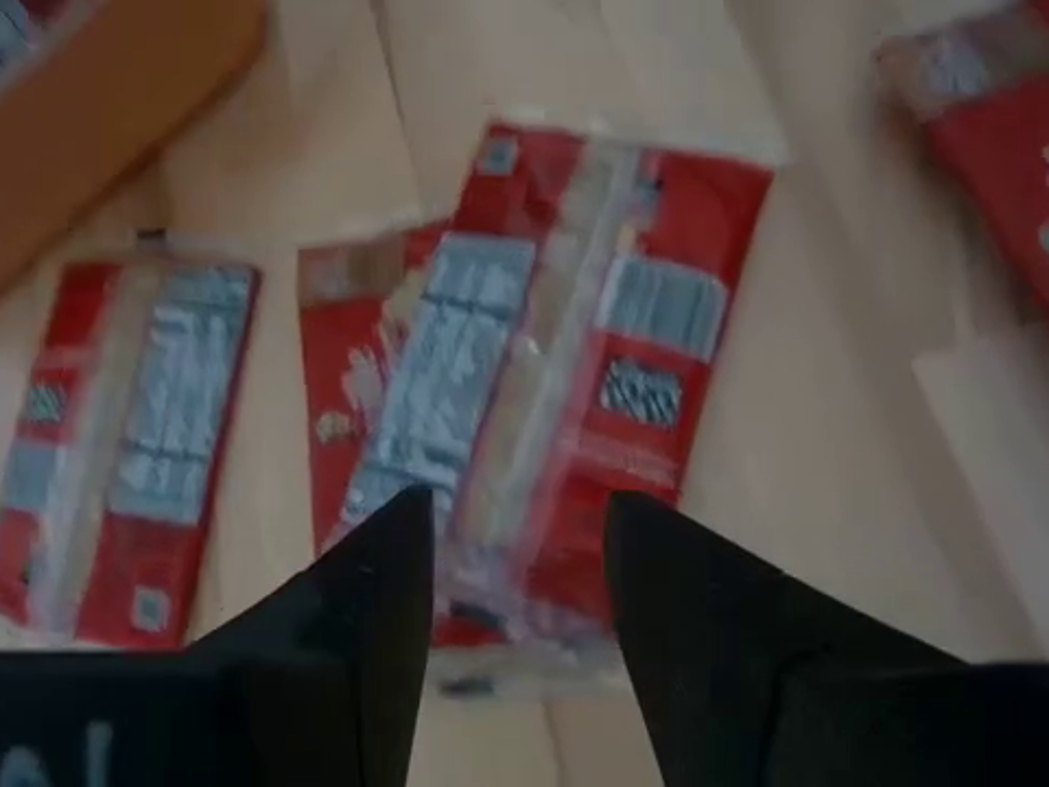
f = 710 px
Prompt: If every pixel's y were replaced by height minus y, which side would the popcorn bag seen at <103, 506> land on, right or left?
A) right
B) left
Response: B

Prompt: Suppose the popcorn bag seen at <103, 506> moved straight down the image without any sideways drift. Would it end up in the right half of the frame?
A) yes
B) no
Response: B

Prompt: Would you need to subtract from the red packet seen at <1026, 84>'s x-coordinate to reach the centre's x?
A) no
B) yes
Response: B

